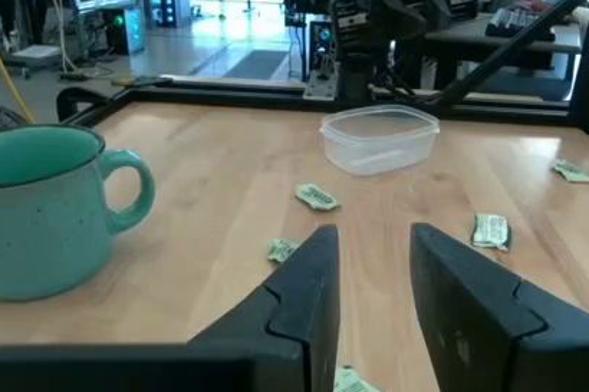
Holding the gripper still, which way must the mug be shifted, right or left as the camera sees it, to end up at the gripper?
Right
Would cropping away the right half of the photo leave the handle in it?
Yes
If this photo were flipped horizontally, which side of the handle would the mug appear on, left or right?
Right
